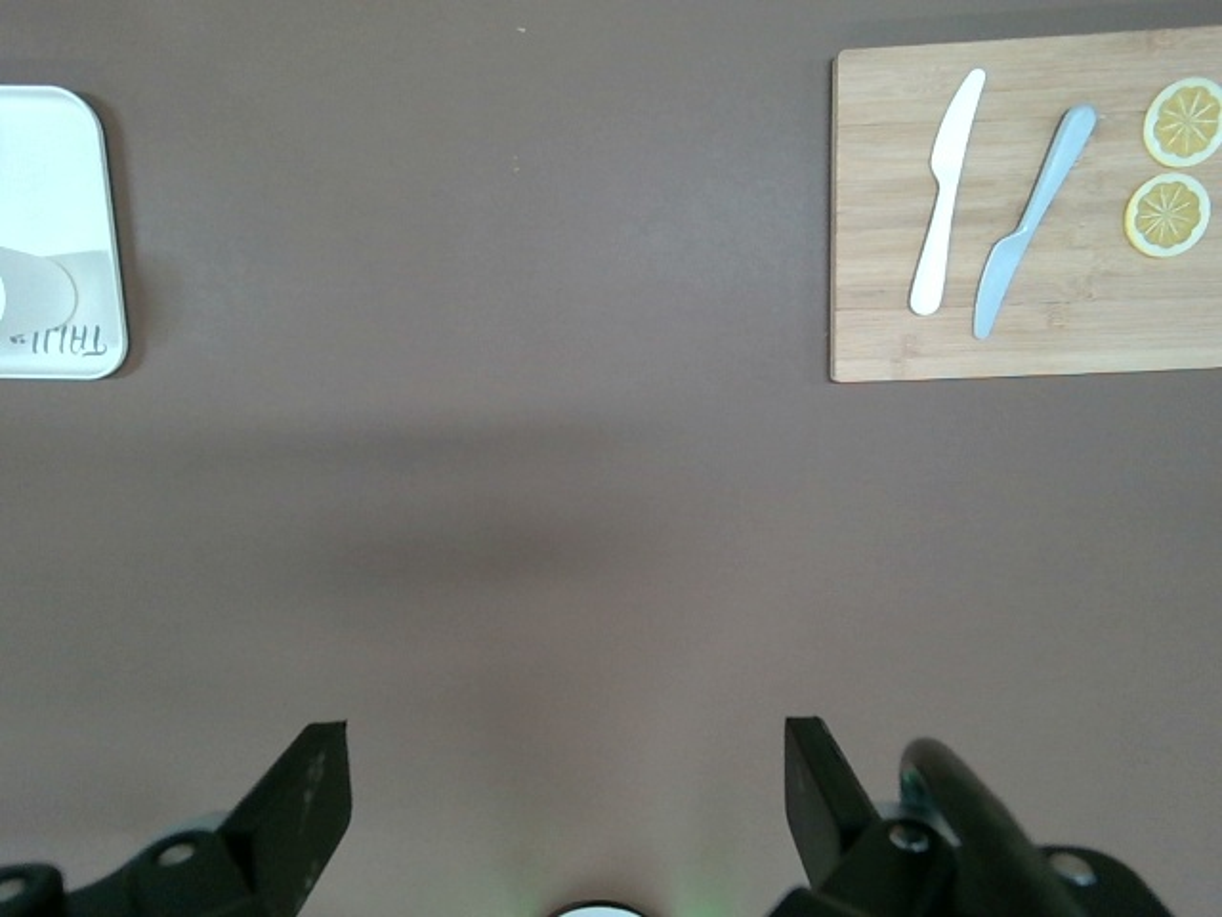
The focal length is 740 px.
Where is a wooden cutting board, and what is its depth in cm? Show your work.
Position in the image: (1093, 306)
Opposite edges: (1020, 41), (1032, 374)
Size in pixels = sqrt((1032 - 1020)^2 + (374 - 41)^2) = 333 px
Actual size ≈ 24.0 cm
Depth = focal length * actual size / size in pixels = 740 * 24.0 / 333 = 53.3 cm
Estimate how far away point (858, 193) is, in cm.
54.9
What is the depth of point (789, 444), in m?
0.595
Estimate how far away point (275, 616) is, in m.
0.639
